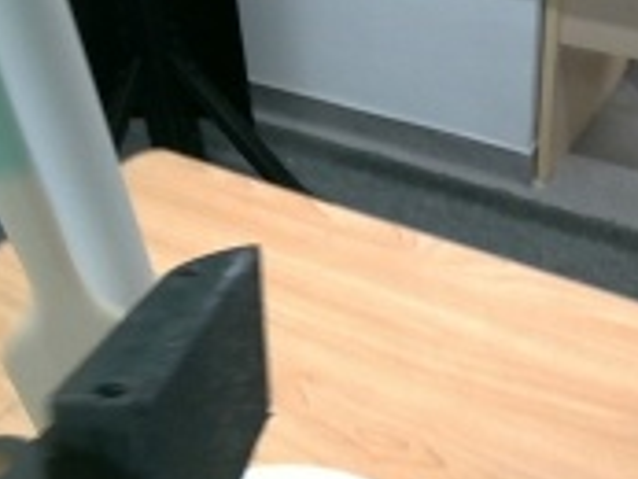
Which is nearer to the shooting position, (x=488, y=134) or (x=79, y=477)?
(x=79, y=477)

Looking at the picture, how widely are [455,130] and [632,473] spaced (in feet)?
4.49

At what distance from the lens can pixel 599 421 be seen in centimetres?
47.4

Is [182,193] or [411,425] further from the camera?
[182,193]

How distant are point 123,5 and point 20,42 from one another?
1.53 meters

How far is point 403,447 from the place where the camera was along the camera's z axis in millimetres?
481

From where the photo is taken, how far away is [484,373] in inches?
20.32

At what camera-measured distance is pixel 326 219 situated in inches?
26.28

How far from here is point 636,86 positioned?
6.547 ft

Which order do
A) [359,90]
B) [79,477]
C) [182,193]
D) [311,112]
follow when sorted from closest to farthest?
[79,477] → [182,193] → [359,90] → [311,112]

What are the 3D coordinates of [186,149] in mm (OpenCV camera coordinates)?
(-278, -196, 1813)

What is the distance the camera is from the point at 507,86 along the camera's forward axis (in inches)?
63.37

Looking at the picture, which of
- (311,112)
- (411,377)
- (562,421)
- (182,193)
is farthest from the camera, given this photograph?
(311,112)

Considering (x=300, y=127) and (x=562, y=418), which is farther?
(x=300, y=127)

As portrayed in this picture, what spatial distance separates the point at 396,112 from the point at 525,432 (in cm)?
139.9

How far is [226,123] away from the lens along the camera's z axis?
1.69 m

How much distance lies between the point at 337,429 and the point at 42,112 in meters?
0.35

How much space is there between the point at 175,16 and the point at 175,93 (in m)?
0.21

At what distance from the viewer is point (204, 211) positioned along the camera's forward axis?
69.6 centimetres

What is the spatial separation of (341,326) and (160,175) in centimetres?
26.5

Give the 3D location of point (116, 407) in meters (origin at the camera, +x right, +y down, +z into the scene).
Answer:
(-0.016, 0.014, 0.070)

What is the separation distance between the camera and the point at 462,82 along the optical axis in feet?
5.46

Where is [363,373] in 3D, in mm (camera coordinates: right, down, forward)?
(31, 89, 530)
